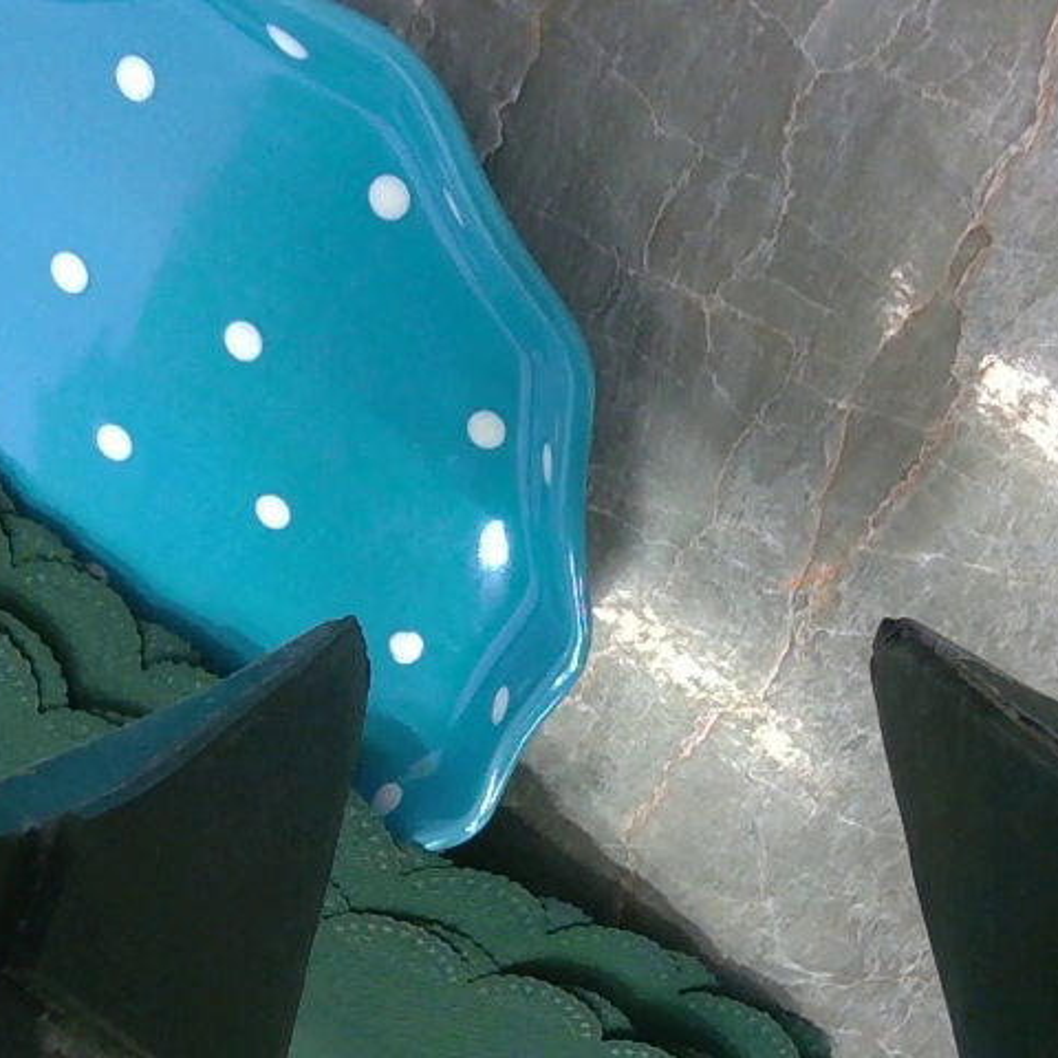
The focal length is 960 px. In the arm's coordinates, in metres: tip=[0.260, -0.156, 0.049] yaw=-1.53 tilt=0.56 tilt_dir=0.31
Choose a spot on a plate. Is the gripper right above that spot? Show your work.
Plate: at (115, 225)
Where the gripper would land: (655, 545)
Offset right in the image ~ -0.099 m
Offset up in the image ~ 0.061 m
Image right, in the arm's axes = (cos(yaw), sin(yaw)) = (cos(-1.53), sin(-1.53)) = (0.041, -0.999)
Image up, in the arm's axes = (-sin(yaw), cos(yaw)) = (0.999, 0.041)
Move = offset right * image right + offset up * image up = -0.099 * (0.041, -0.999) + 0.061 * (0.999, 0.041) = (0.057, 0.101) m
Target = tip + move = (0.260, -0.156) + (0.057, 0.101) = (0.317, -0.055) m
Length of the move = sqrt(0.057**2 + 0.101**2) = 0.116 m
Lined up (within 0.02 m)? 0.116 >= 0.02, so no
